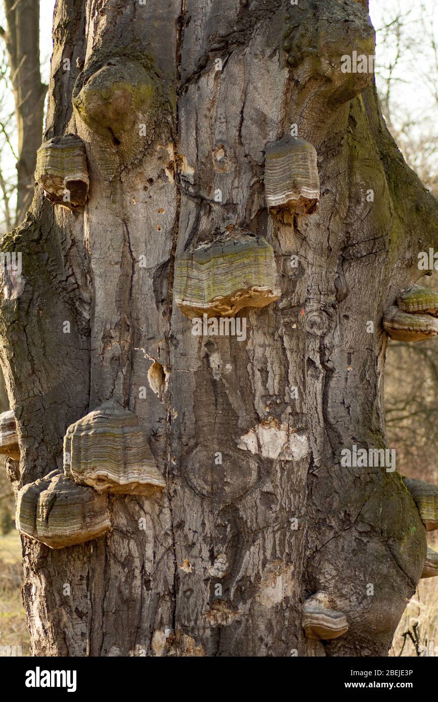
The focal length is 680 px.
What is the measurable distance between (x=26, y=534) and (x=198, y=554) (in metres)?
0.66

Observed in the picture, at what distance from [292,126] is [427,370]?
1092 centimetres

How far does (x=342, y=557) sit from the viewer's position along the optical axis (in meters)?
2.52

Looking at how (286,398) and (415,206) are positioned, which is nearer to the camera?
(286,398)

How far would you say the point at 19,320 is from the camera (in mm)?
2723

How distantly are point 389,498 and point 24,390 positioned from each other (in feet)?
4.94

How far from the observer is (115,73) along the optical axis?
2.40 metres

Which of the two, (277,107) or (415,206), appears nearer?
(277,107)

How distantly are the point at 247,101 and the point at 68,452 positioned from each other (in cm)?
147

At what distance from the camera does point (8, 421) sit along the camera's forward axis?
9.34 ft

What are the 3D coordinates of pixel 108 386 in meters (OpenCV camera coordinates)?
(-0.42, 0.13, 2.59)

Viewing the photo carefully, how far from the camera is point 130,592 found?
246 cm

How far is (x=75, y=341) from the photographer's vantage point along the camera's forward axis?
2709 millimetres

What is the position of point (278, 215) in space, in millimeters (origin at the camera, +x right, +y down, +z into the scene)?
(224, -507, 2520)

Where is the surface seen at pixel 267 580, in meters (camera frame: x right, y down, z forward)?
(0.18, 0.82, 2.42)

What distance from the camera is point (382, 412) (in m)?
2.87

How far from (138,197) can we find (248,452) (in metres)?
1.06

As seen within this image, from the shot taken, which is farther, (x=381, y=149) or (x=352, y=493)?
(x=381, y=149)

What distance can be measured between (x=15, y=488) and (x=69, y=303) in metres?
0.86

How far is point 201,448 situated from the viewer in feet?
8.06

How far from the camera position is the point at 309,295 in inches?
104
